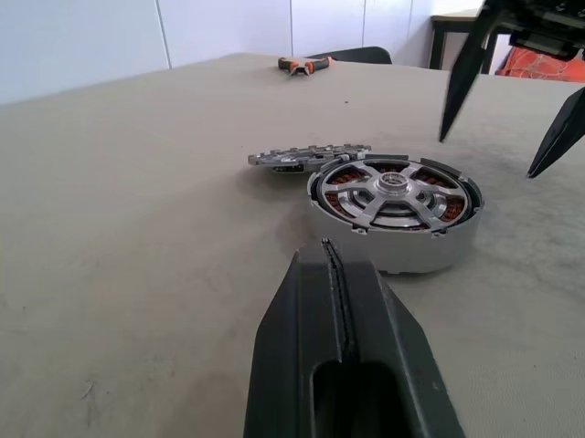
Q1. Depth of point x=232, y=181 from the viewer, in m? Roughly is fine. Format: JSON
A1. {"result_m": 0.28}

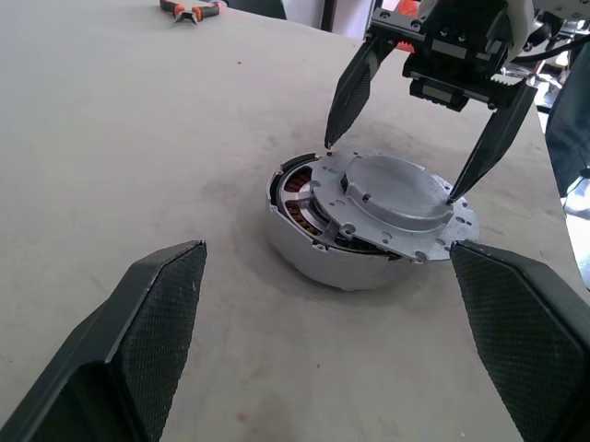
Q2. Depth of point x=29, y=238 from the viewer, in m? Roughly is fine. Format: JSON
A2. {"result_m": 0.18}

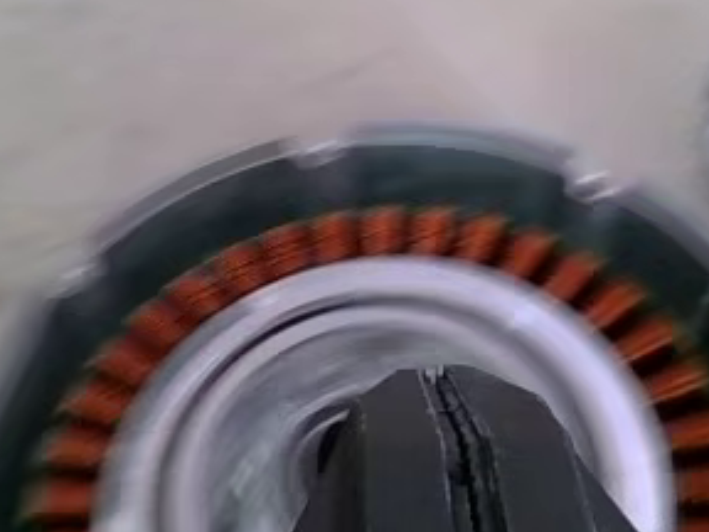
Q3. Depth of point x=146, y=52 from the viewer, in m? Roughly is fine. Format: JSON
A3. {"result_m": 0.18}

